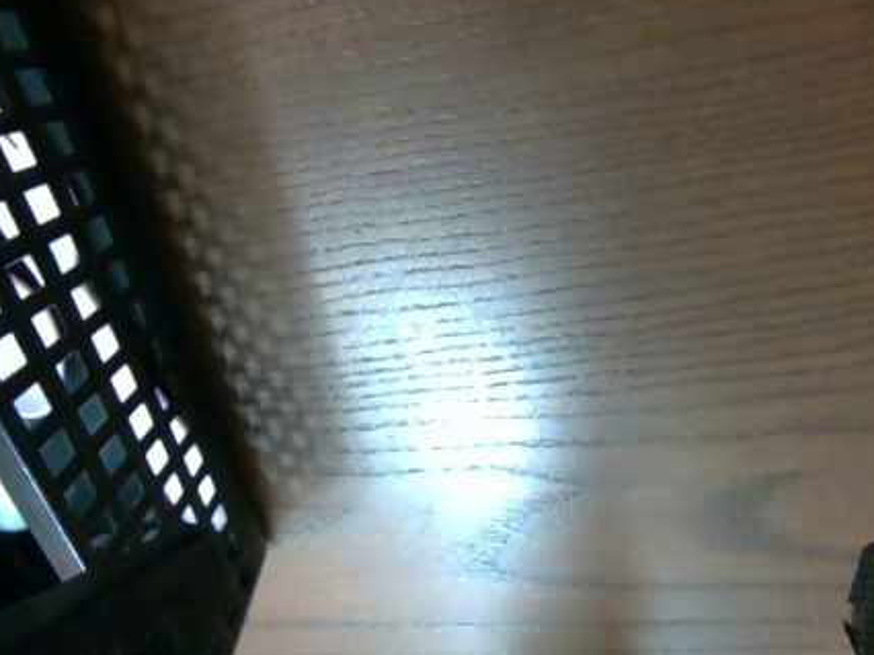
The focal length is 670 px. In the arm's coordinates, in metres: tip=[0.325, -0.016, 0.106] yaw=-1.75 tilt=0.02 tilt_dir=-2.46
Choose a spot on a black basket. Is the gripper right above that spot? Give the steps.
Black basket: pixel (31, 302)
Where the gripper would land: (530, 289)
Gap right in the image ≈ -0.113 m
Gap up in the image ≈ 0.015 m
Image right, in the arm's axes = (cos(yaw), sin(yaw)) = (cos(-1.75), sin(-1.75)) = (-0.178, -0.984)
Image up, in the arm's axes = (-sin(yaw), cos(yaw)) = (0.984, -0.178)
Move = gap right × image right + gap up × image up = -0.113 × (-0.178, -0.984) + 0.015 × (0.984, -0.178) = (0.035, 0.109) m
Goal = tip + move = (0.325, -0.016) + (0.035, 0.109) = (0.360, 0.093) m
Distance to move = √(0.035² + 0.109²) = 0.114 m
Lined up (within 0.02 m)? 0.114 ≥ 0.02, so no
